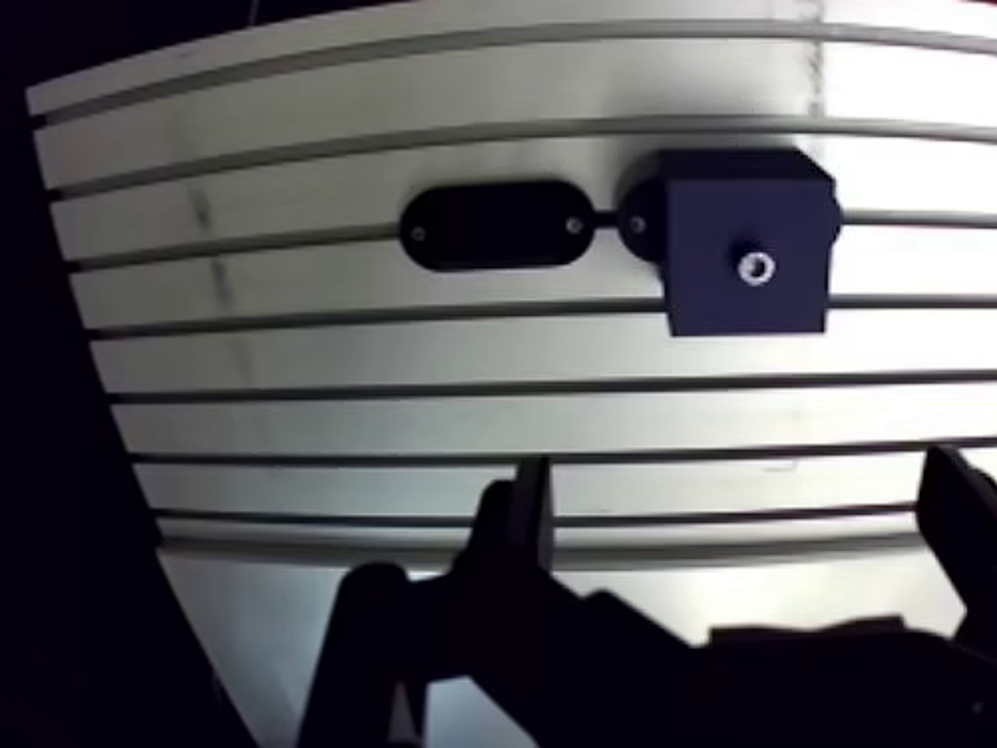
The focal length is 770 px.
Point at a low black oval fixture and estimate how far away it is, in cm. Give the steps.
Pixel: (494, 225)
Edges: (398, 230), (601, 220)
Apparent size = √((601 − 398)² + (230 − 220)²) = 203 px
Physical size ≈ 10.7 cm
Depth = focal length × physical size / apparent size = 770 × 10.7 / 203 = 40.6 cm
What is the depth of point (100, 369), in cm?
44.7
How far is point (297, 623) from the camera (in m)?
0.534
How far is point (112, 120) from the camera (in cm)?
36.7
